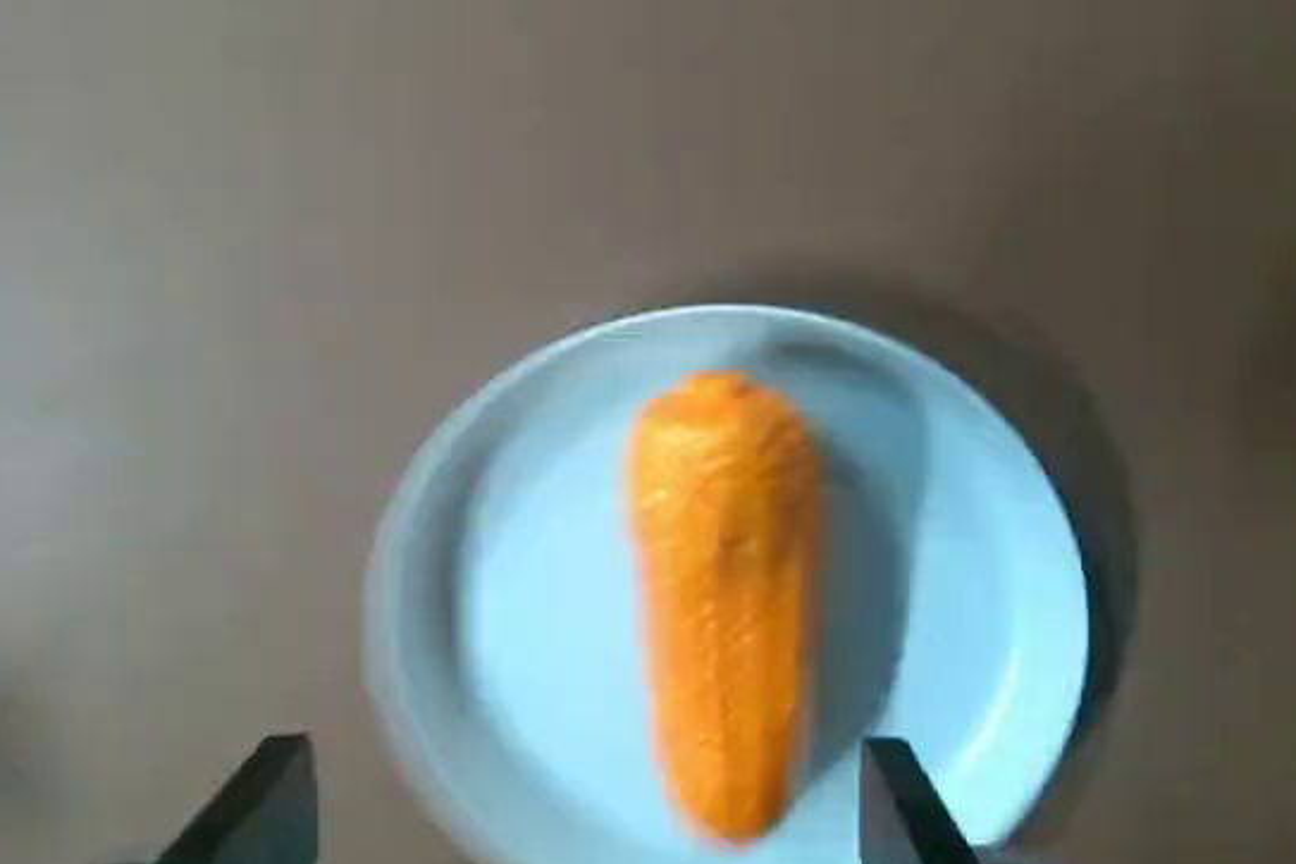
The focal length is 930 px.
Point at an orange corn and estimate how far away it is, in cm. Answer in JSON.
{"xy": [724, 454], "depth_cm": 20.8}
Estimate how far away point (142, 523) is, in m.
0.278
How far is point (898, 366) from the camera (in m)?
0.234
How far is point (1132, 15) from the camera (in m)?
0.218
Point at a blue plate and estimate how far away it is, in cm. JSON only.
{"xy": [507, 679], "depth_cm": 27.8}
